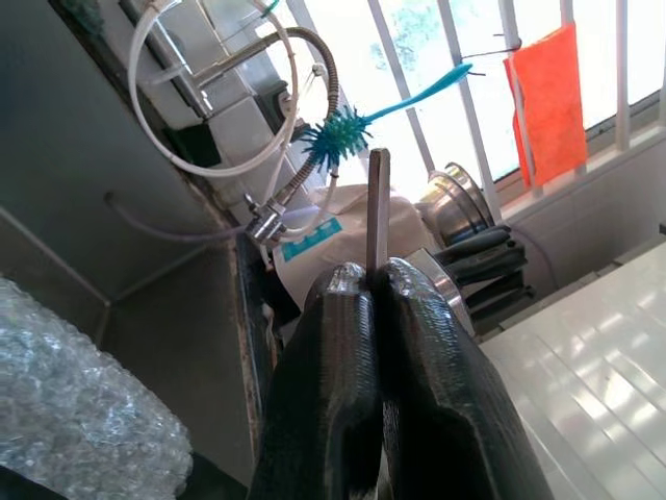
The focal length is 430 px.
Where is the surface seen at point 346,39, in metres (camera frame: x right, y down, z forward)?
(0.012, -0.320, 0.631)

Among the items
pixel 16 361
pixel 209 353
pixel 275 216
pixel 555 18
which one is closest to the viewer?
pixel 16 361

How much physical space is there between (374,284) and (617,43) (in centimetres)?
91.3

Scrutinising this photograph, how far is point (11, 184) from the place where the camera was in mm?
509

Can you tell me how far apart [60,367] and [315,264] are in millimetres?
473

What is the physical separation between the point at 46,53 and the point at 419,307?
553mm

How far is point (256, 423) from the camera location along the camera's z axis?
1.209 feet

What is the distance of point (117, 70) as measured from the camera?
0.49 metres

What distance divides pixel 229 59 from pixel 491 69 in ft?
1.48

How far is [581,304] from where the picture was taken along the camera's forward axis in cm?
75.4

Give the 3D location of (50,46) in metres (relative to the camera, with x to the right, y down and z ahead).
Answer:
(-0.313, -0.221, 0.450)

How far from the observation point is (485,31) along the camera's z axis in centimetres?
68.2

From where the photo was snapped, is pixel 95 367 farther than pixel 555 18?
No

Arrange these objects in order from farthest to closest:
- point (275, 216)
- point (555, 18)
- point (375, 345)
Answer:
1. point (555, 18)
2. point (275, 216)
3. point (375, 345)

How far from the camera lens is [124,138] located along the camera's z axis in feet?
1.69

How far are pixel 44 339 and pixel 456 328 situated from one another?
149 millimetres

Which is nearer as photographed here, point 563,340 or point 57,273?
point 57,273

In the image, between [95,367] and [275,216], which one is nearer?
[95,367]

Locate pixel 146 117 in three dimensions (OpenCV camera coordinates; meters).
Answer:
(-0.240, -0.166, 0.519)

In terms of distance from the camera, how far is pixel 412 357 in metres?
0.06

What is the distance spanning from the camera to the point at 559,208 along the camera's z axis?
89.6 centimetres

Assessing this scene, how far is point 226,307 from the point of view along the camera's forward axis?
50.3 cm

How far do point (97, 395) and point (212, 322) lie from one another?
0.34 m
